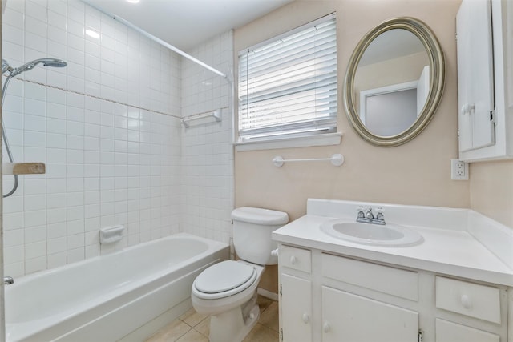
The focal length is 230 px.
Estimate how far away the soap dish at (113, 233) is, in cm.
192.4
